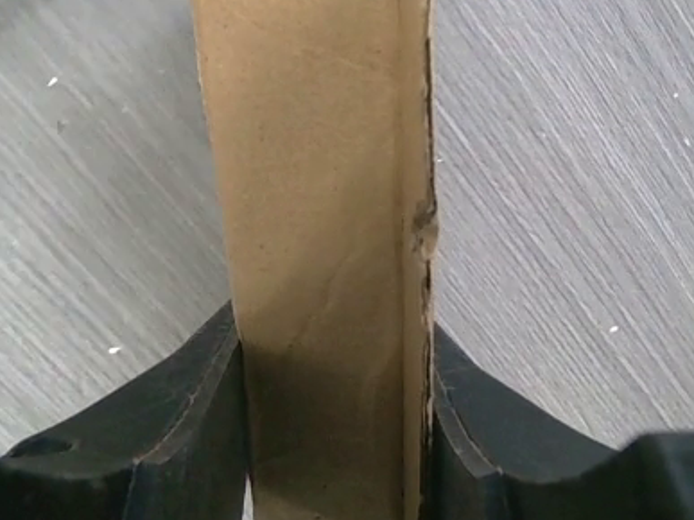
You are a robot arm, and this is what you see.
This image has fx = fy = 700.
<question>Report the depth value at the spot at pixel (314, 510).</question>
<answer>123 millimeters</answer>
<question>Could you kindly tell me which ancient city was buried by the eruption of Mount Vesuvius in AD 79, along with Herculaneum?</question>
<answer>Pompeii</answer>
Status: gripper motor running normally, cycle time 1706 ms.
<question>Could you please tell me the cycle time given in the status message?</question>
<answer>1706 ms</answer>
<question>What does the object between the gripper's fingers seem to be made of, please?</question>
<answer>Cardboard</answer>
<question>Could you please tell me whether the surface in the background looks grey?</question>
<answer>Yes</answer>
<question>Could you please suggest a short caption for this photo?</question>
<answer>Gripper holding a long brown box</answer>
